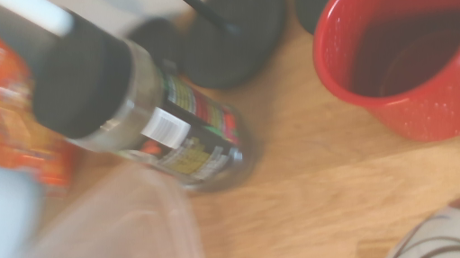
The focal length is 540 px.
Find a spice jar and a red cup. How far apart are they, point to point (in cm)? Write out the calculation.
Spice jar: at (157, 121), depth ≈ 33.5 cm
Red cup: at (410, 41), depth ≈ 36.3 cm
Gap across the image ≈ 17.3 cm
Depth gap = 36.3 - 33.5 = 2.8 cm
Straight-line distance = sqrt(gap across the image^2 + depth gap^2) = sqrt(17.3^2 + 2.8^2) = 17.5 cm
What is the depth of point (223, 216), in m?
0.417
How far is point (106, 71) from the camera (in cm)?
30.3
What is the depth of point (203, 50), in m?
0.483
